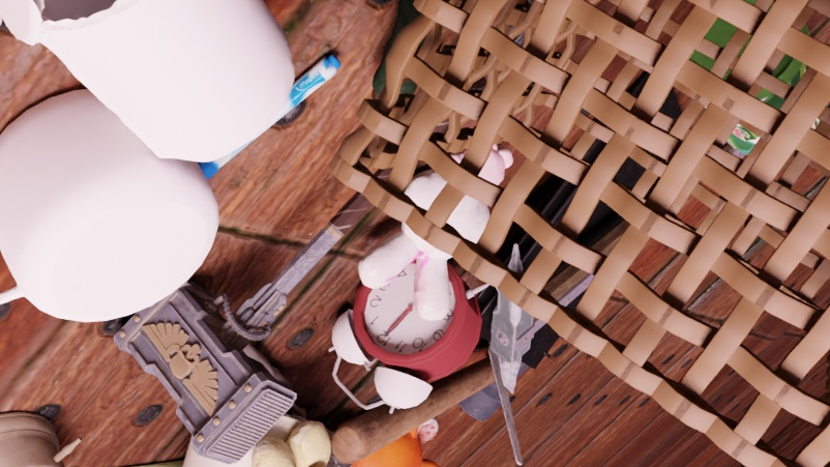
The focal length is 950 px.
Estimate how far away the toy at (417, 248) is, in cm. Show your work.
Edge pixels: (496, 146), (425, 320)
Real size across the view ≈ 12.4 cm
Size in pixels = √((496 − 425)² + (320 − 146)²) = 188 px
Depth = focal length × real size / size in pixels = 950 × 12.4 / 188 = 62.7 cm
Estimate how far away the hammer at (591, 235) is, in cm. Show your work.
Edge pixels: (606, 143), (485, 340)
Real size across the view ≈ 17.9 cm
Size in pixels = √((606 − 485)² + (340 − 143)²) = 231 px
Depth = focal length × real size / size in pixels = 950 × 17.9 / 231 = 73.6 cm
